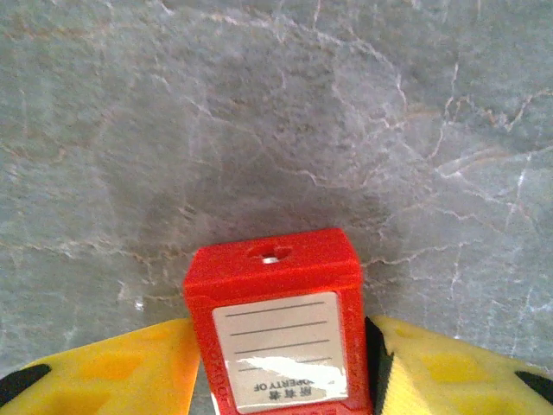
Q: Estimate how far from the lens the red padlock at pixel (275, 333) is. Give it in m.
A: 0.076 m
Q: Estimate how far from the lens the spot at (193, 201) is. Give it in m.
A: 0.086 m
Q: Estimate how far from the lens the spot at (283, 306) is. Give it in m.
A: 0.075 m
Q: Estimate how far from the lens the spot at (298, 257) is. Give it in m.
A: 0.077 m
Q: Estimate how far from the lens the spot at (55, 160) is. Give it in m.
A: 0.083 m
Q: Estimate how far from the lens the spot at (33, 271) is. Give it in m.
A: 0.092 m
